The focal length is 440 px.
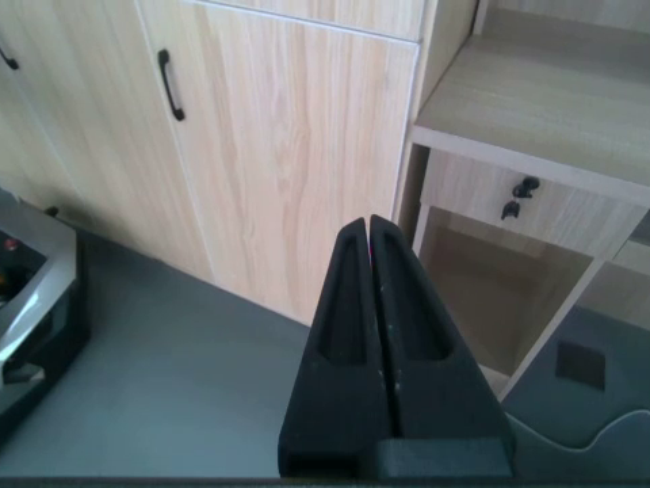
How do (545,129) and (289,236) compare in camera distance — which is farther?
(289,236)

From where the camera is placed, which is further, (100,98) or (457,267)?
(457,267)

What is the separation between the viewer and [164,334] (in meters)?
1.04

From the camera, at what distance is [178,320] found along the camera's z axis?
106.4cm

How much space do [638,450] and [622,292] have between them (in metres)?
0.35

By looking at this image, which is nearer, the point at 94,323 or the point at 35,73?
the point at 35,73

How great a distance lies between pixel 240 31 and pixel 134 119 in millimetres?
311

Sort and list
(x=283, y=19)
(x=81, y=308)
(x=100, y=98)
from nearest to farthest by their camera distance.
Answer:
(x=283, y=19) → (x=100, y=98) → (x=81, y=308)

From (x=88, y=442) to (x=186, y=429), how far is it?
19.4 cm

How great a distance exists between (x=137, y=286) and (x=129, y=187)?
295mm

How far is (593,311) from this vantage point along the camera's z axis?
1113mm

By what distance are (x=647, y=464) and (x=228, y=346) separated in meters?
0.91

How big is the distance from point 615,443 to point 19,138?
1.45 meters

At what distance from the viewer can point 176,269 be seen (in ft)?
3.80

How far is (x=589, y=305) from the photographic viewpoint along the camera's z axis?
3.662 feet

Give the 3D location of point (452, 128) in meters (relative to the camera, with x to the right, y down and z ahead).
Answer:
(0.164, -0.146, 0.570)

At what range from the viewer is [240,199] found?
814mm

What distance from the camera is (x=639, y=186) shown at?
50.6cm

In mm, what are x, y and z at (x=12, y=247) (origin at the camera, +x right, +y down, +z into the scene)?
(-669, 8, 955)

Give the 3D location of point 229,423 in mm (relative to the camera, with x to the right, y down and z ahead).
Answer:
(-195, 373, 913)

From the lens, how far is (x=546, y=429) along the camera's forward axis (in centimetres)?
93.4

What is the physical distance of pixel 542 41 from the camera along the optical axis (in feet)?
2.38

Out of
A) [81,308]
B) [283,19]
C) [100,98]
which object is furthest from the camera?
[81,308]
